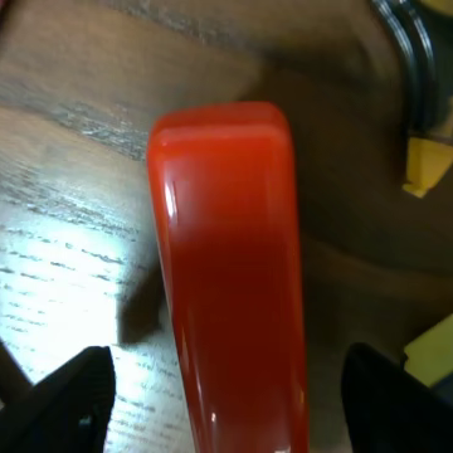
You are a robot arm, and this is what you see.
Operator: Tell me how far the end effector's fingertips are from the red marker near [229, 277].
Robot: 0.042 meters
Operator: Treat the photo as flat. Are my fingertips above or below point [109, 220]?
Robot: below
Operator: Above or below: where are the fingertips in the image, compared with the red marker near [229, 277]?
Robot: below
